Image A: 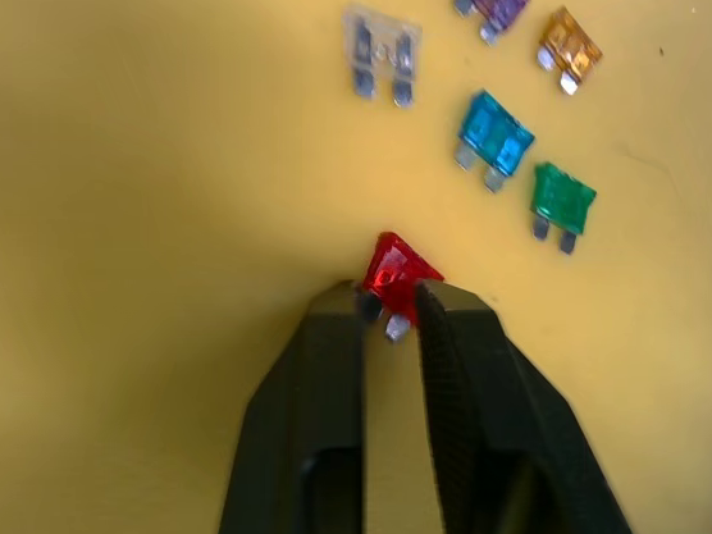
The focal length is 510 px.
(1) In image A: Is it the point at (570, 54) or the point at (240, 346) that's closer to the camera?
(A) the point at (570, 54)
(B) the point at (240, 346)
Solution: (B)
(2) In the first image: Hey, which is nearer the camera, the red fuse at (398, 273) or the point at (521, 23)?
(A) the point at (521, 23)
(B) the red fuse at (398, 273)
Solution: (B)
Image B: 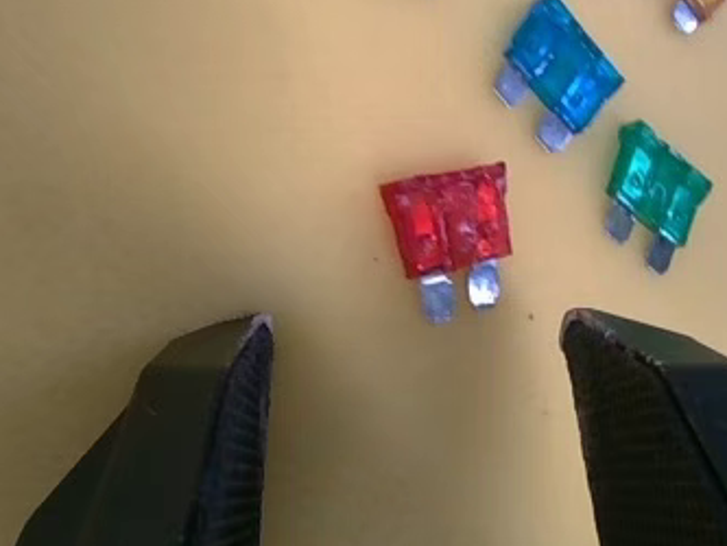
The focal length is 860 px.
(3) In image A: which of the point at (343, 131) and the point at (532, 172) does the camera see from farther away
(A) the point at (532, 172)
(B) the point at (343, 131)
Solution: (A)
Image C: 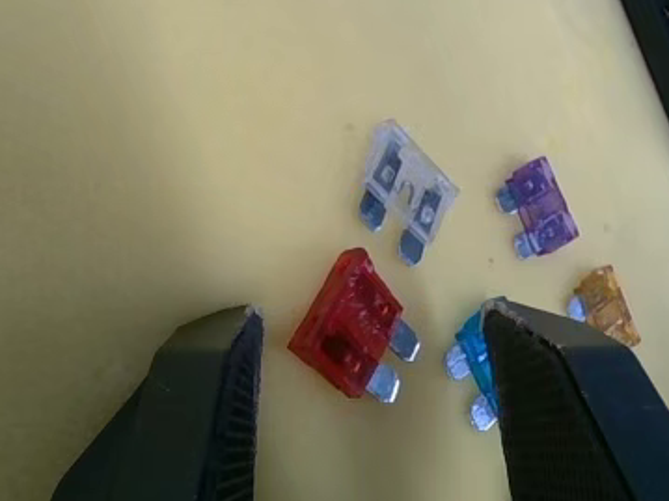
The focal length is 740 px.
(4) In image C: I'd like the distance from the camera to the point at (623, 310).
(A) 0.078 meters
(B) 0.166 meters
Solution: (B)
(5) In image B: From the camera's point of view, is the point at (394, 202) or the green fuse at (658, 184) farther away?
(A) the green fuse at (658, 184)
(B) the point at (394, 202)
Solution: (A)
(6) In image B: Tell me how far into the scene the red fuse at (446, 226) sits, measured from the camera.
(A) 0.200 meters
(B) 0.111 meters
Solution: (B)
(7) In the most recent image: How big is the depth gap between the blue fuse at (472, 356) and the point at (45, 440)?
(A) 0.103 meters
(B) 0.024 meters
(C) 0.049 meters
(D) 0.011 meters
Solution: (C)
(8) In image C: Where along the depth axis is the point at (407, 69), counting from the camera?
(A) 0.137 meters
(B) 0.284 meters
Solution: (A)
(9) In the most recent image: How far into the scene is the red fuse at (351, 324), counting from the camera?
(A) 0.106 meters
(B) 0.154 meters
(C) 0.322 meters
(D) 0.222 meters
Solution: (A)
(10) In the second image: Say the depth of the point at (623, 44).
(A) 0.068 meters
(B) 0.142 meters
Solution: (B)
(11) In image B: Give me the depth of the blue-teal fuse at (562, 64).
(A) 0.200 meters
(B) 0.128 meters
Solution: (B)
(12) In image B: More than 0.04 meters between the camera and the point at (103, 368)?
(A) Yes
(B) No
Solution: (A)
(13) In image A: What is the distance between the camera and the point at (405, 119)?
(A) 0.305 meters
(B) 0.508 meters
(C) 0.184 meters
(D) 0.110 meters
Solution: (D)
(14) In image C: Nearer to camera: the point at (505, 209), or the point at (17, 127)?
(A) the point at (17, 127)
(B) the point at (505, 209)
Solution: (A)
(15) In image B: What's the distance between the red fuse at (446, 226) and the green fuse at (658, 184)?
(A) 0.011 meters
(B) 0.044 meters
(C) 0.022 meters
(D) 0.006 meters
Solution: (B)
